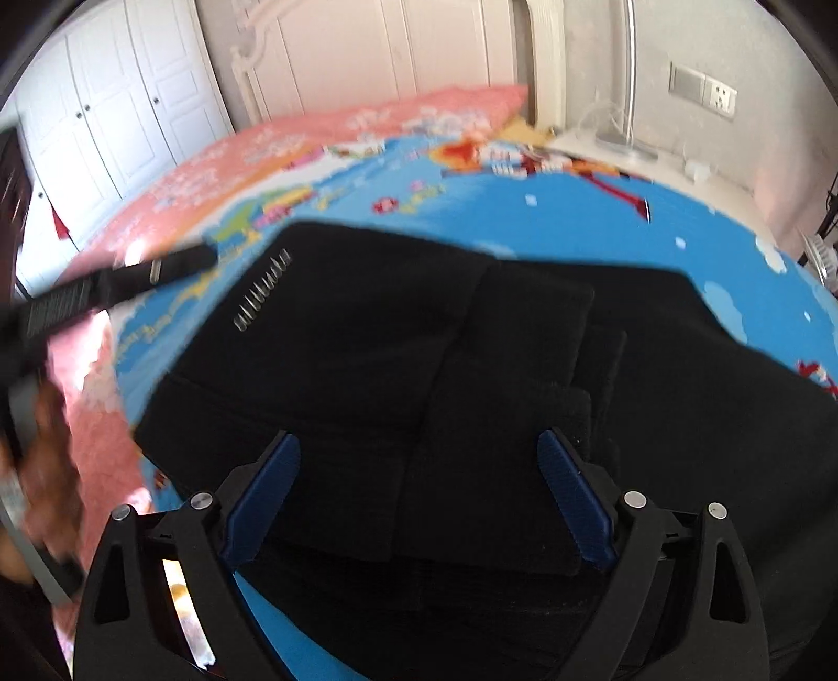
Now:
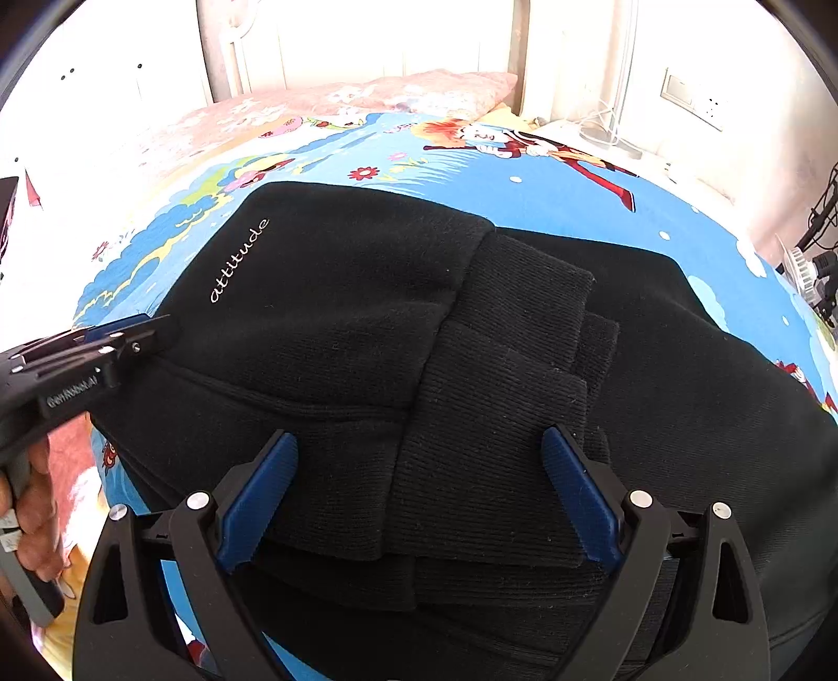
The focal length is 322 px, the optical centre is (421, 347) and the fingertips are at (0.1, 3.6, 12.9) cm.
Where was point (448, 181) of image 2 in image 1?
[466, 210]
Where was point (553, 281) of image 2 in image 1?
[554, 305]
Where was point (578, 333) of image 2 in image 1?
[578, 349]
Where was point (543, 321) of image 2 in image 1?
[544, 342]
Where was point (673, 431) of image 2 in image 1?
[684, 444]
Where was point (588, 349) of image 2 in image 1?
[592, 362]
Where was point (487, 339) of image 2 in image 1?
[489, 361]
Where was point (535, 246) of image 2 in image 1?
[540, 274]
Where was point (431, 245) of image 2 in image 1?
[437, 282]
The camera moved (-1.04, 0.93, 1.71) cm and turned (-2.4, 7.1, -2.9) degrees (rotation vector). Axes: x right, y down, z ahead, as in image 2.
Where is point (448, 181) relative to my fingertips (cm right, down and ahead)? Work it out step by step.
Same point in image 1: (466, 210)
Lens distortion: too large to triangulate
Depth ≈ 27.7 cm
Right of the camera ≈ 2.6 cm
Down from the camera ≈ -15.8 cm
Offset = (right, down, depth) - fingertips = (2.6, -15.8, 27.7) - (0.1, 3.6, 12.9) = (2.5, -19.4, 14.8) cm
Between the fingers? no
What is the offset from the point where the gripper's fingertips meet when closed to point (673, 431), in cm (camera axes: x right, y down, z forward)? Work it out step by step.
Same point in image 1: (684, 444)
Lens distortion: significant, but it mostly cancels in the depth
Corrected for the turn = (684, 444) rotated by (2.4, -7.1, 2.9) degrees = (617, 433)
Shift in x = 617 - 673 = -56 px
Pixels from centre = 617 - 421 = 196 px
Depth = (focal length · move right - pixels from centre · move ahead) / shift = (322 · (-1.04) - 196 · 1.71) / (-56) = (-334.88 - 335.16) / (-56) = -670.04 / (-56) = 12.0 cm
Right of the camera ≈ 12.6 cm
Down from the camera ≈ 4.2 cm
Offset = (right, down, depth) - fingertips = (12.6, 4.2, 12.0) - (0.1, 3.6, 12.9) = (12.5, 0.6, -0.9) cm
Between the fingers? no
